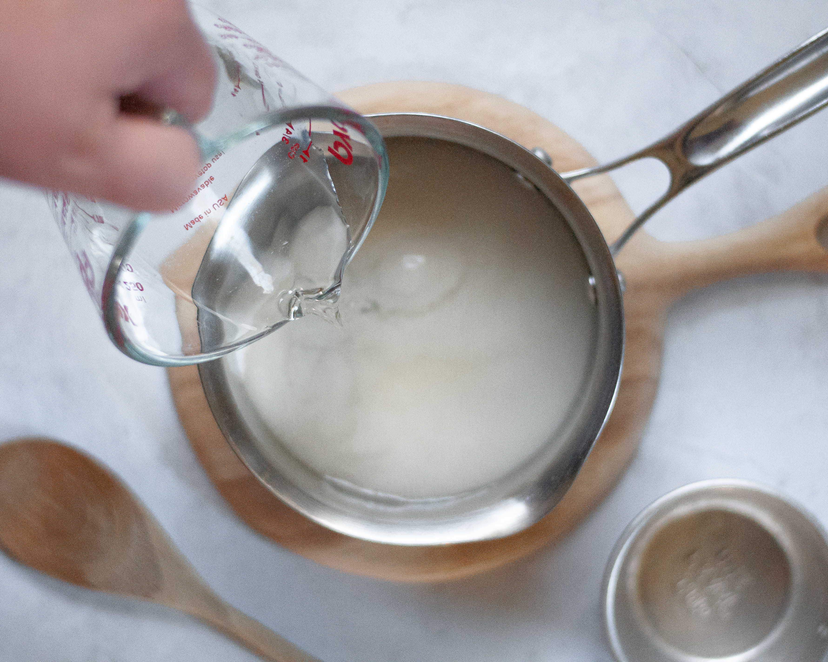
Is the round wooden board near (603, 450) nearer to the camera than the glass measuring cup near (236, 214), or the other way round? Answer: glass measuring cup
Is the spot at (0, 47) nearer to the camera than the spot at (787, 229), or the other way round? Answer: spot at (0, 47)
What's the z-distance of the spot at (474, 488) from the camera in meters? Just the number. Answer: 0.370
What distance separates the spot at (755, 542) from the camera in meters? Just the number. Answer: 0.377
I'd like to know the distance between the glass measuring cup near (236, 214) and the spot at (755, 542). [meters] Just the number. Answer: 0.211
